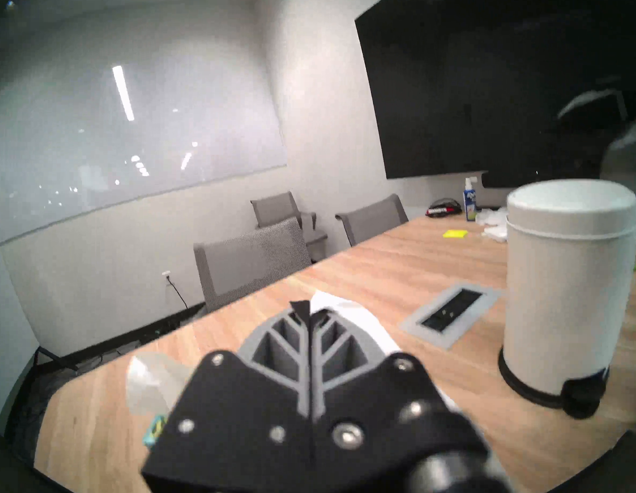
Question: Give me the range from the camera to the point at <77, 87>.
1) 1.59 metres 2) 0.99 metres 3) 0.39 metres 4) 0.62 metres
Answer: 1)

Question: Estimate the extra distance from the camera to the point at <260, 107> compared with the point at <379, 188>.
1) 0.36 metres 2) 0.70 metres 3) 0.19 metres 4) 1.37 metres
Answer: 2)

Question: what depth is the point at <212, 33> at
1) 2.11 metres 2) 1.03 metres 3) 1.47 metres 4) 3.01 metres
Answer: 1)

